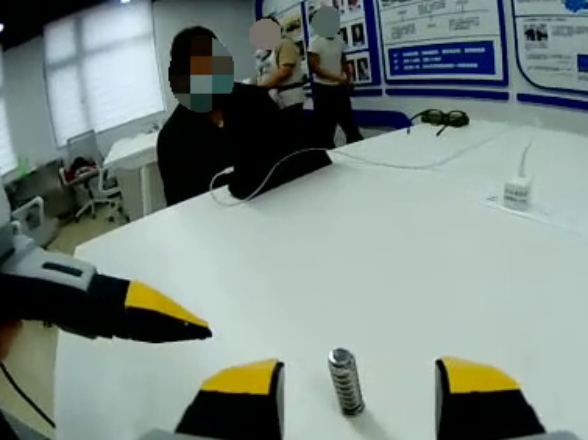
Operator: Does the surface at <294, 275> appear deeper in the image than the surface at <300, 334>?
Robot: yes
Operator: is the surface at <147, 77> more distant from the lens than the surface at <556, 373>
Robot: yes
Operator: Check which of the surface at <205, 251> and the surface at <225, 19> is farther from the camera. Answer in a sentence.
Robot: I think the surface at <225, 19>.
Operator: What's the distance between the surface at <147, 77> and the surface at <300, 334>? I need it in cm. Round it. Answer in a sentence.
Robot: They're about 465 centimetres apart.
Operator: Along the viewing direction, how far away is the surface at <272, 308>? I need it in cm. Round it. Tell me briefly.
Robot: About 31 centimetres.
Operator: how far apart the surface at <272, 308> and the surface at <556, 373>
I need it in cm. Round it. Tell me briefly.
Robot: About 25 centimetres apart.
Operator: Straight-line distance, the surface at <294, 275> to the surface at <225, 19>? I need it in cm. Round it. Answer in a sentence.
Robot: That's roughly 493 centimetres.
